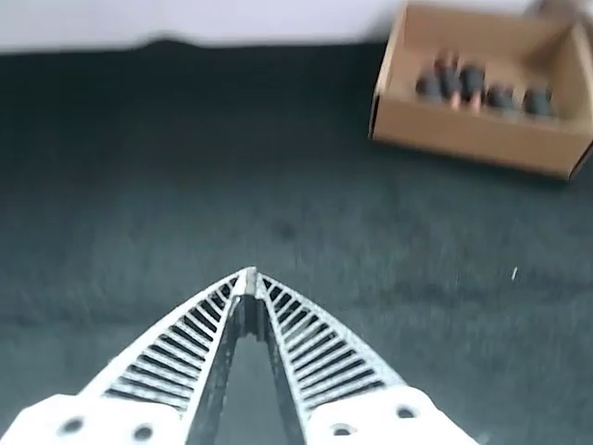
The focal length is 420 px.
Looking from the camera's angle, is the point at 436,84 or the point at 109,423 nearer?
the point at 109,423

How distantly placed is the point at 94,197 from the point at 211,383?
21.0cm

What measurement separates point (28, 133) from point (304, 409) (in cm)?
31.4

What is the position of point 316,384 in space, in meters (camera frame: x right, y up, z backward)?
(0.006, -0.034, -0.085)

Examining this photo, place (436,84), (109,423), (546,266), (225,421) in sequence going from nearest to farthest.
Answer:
(109,423), (225,421), (546,266), (436,84)

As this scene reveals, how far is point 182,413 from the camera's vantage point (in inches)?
2.95

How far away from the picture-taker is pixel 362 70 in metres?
0.384

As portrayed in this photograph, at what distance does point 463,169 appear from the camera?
11.85 inches

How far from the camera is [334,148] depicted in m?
0.305

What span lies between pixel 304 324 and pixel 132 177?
0.211 m

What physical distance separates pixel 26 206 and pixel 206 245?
0.118m

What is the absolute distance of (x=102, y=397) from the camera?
0.075m

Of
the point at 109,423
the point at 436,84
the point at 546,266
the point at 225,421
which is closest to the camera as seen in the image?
the point at 109,423

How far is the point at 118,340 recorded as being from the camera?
0.207m

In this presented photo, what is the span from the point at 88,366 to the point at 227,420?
0.232 feet

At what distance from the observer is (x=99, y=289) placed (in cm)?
22.5

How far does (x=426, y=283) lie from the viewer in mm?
235

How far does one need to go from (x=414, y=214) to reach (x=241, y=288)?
176mm

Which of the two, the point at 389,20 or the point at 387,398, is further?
the point at 389,20

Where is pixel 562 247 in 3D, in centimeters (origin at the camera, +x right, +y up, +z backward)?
(17.0, -1.9, -26.2)

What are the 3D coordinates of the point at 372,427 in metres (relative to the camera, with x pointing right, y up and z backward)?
(0.015, -0.036, -0.073)

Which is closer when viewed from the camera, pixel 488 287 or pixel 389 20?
pixel 488 287

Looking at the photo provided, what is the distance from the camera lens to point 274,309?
0.110 meters
